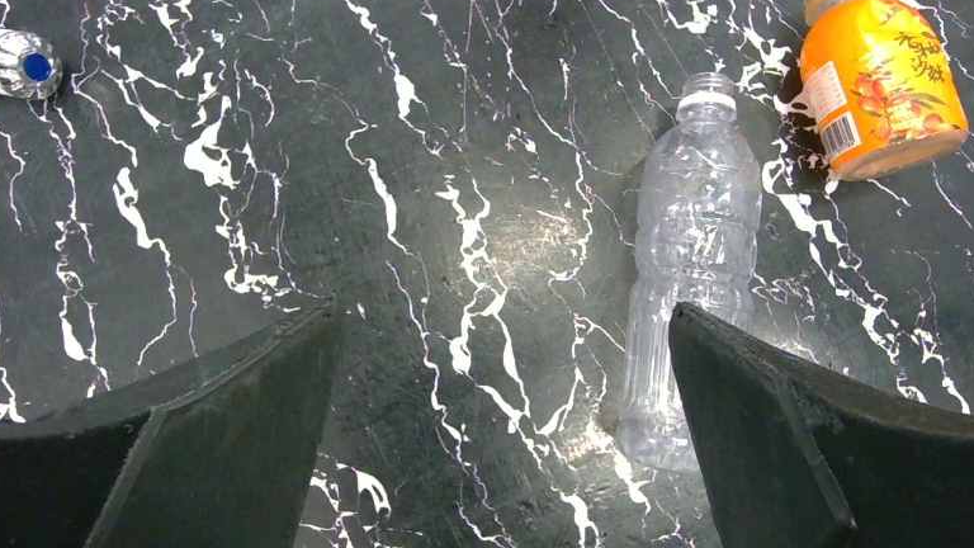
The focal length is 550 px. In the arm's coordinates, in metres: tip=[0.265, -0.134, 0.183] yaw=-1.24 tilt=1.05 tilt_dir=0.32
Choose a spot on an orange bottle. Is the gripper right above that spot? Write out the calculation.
Orange bottle: pixel (876, 75)
Going straight down, the gripper lands at: (504, 329)
Error right in the image ≈ 0.191 m
Error up in the image ≈ 0.128 m
Image right, in the arm's axes = (cos(yaw), sin(yaw)) = (cos(-1.24), sin(-1.24)) = (0.325, -0.946)
Image up, in the arm's axes = (-sin(yaw), cos(yaw)) = (0.946, 0.325)
Move = error right · image right + error up · image up = 0.191 · (0.325, -0.946) + 0.128 · (0.946, 0.325) = (0.183, -0.139) m
Target = tip + move = (0.265, -0.134) + (0.183, -0.139) = (0.448, -0.273) m
Length of the move = √(0.183² + (-0.139)²) = 0.230 m
Lined up (within 0.02 m)? 0.230 ≥ 0.02, so no
